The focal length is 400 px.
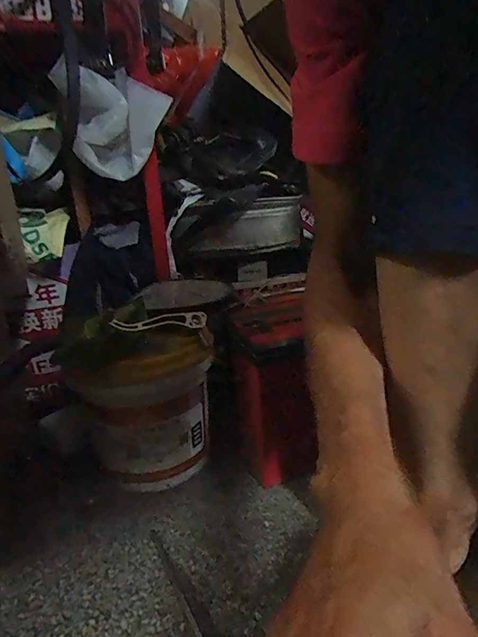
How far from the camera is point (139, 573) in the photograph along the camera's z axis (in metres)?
0.368

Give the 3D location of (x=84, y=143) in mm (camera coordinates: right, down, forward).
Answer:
(-172, -195, 449)

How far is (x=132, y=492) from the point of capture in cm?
45.8

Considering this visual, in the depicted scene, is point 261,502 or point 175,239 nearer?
point 261,502

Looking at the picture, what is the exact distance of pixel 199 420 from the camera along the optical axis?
0.476m

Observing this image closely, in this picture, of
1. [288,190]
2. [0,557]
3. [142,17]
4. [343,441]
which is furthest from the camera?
[288,190]

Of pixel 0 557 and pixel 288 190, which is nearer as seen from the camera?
pixel 0 557

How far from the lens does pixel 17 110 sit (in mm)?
508

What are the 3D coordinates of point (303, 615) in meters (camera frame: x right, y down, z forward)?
(0.025, 0.117, 0.158)

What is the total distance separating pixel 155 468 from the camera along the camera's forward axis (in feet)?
1.507

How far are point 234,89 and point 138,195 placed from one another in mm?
307

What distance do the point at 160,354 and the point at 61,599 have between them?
0.760ft

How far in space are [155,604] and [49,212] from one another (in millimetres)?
455

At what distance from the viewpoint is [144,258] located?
0.560 meters

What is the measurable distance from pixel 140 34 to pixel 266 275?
0.363 metres

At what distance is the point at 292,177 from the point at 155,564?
21.91 inches

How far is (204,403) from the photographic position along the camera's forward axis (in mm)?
481

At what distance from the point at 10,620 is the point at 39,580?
36 mm

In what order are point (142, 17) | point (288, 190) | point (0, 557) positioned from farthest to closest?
1. point (288, 190)
2. point (142, 17)
3. point (0, 557)

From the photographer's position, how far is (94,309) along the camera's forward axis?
1.753ft

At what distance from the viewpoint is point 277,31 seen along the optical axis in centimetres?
62.4

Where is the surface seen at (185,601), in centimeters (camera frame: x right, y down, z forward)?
(-4.5, 24.1, 34.1)

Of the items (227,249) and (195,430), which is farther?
(227,249)
